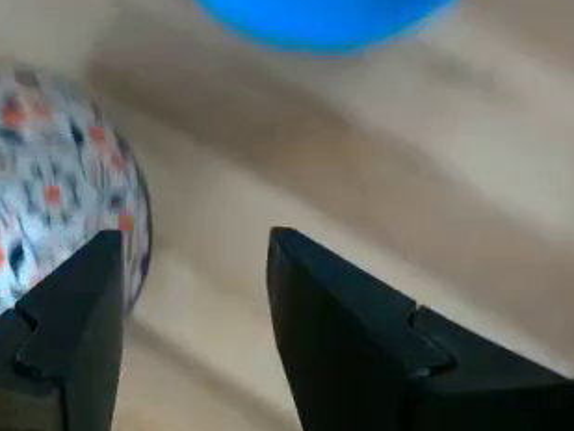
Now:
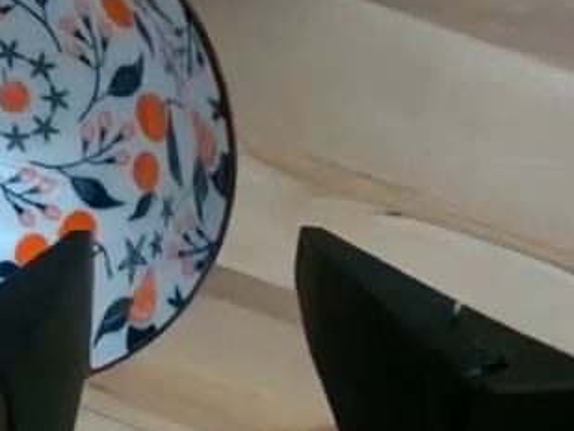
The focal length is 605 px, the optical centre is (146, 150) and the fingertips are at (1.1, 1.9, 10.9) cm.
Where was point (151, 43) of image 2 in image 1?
[130, 183]
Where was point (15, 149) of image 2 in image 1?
[44, 225]
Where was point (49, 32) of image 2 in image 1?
[80, 164]
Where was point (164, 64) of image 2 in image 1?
[133, 195]
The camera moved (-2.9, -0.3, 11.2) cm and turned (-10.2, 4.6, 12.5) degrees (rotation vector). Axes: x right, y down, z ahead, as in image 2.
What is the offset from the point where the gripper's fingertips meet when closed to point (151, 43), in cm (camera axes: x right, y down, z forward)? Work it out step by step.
In image 1: (130, 183)
Lens distortion: small
Without the rotation = (130, 183) rotated by (10.2, -4.6, -12.5) degrees = (77, 84)
Parallax in x = 77 - 151 = -74 px
Pixels from centre = 77 - 146 = -69 px
Depth = (focal length × move right - pixels from centre × move ahead) / parallax = (605 × (-2.9) - (-69) × 11.2) / (-74) = (-1754.5 - (-772.8)) / (-74) = -981.7 / (-74) = 13.3 cm
Right of the camera = (x - centre x) × depth / focal length = (151 - 146) × 13.3 / 605 = 0.1 cm
Down from the camera = (y - centre y) × depth / focal length = (43 - 150) × 13.3 / 605 = -2.4 cm
From the fingertips = (right, down, depth) - fingertips = (0.1, -2.4, 13.3) - (1.1, 1.9, 10.9) = (-1.0, -4.3, 2.4) cm
Would the fingertips close on that exact spot? no
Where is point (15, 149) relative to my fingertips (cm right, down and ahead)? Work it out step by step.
In image 1: (44, 225)
Lens distortion: small, but there's too little parallax to triangulate reliably
Depth by eye ≈ 17.1 cm
Right of the camera = (x - centre x) × depth / focal length = (15 - 146) × 17.1 / 605 = -3.7 cm
Down from the camera = (y - centre y) × depth / focal length = (149 - 150) × 17.1 / 605 = 0.0 cm
From the fingertips = (right, down, depth) - fingertips = (-3.7, 0.0, 17.1) - (1.1, 1.9, 10.9) = (-4.8, -1.9, 6.2) cm
Would the fingertips close on that exact spot? no
